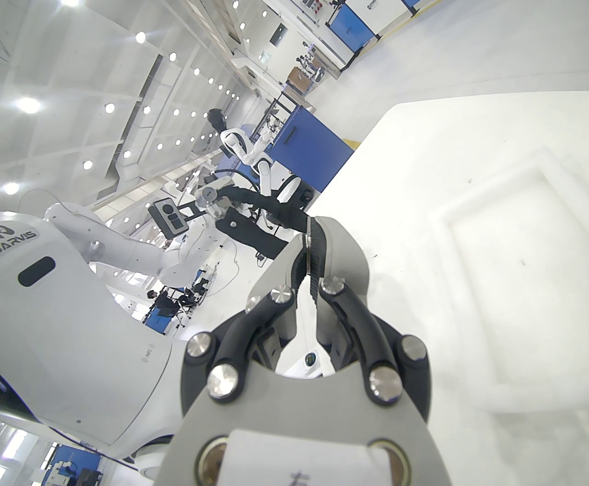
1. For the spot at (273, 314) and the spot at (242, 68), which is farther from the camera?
The spot at (242, 68).
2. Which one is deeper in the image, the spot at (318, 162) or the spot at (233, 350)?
The spot at (318, 162).
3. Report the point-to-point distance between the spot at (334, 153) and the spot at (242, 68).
5569 mm.
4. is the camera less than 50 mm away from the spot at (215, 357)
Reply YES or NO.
NO.
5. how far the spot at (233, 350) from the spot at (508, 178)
414 mm.
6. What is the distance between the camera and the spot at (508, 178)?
306 mm.
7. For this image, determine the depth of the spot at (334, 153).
1975 mm.
